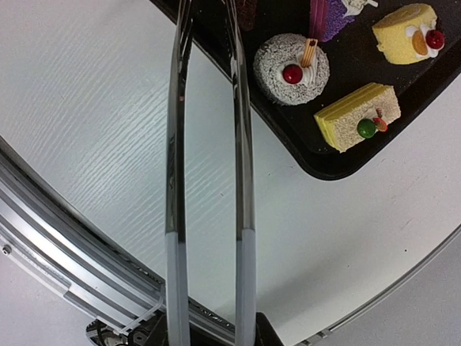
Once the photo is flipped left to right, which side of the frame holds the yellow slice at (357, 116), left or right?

left

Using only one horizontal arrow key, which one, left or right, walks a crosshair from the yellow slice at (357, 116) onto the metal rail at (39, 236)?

left

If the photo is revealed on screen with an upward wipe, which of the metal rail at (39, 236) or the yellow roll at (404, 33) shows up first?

the metal rail

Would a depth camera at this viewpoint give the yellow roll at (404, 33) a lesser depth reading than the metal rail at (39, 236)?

yes

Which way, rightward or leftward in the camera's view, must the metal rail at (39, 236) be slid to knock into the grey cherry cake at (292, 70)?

rightward

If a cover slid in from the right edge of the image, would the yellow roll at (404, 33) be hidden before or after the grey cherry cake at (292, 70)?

before

